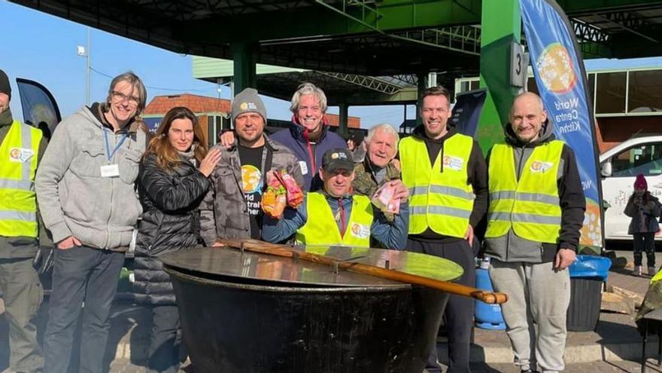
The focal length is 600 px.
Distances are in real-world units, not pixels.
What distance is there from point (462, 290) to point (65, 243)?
2402 mm

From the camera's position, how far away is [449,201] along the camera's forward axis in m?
3.78

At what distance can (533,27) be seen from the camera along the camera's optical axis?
559 cm

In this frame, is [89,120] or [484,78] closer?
[89,120]

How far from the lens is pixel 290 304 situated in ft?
7.80

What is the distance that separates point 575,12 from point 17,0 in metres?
14.9

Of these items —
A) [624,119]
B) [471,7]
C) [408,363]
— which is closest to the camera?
[408,363]

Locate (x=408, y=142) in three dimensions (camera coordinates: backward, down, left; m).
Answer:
(-3.96, -0.29, -0.52)

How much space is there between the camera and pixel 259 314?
2.43 meters

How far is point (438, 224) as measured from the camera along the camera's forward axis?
377 centimetres

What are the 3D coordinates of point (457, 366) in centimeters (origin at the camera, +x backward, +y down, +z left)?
(-380, 114, -81)

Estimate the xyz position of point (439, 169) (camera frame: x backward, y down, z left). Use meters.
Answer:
(-3.80, -0.11, -0.69)

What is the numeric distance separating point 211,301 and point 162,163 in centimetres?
133

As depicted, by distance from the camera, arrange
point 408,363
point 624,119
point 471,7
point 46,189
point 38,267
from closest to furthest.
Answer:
point 408,363 → point 46,189 → point 38,267 → point 471,7 → point 624,119

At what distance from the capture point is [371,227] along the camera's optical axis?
11.7ft

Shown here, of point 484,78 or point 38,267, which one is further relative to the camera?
point 484,78

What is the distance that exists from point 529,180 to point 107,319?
2.81 m

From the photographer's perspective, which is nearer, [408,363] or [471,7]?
[408,363]

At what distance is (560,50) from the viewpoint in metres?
5.69

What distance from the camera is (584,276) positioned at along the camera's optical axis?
210 inches

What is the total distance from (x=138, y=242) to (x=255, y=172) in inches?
32.8

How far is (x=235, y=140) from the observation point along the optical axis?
390 cm

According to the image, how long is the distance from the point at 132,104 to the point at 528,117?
2.43 m
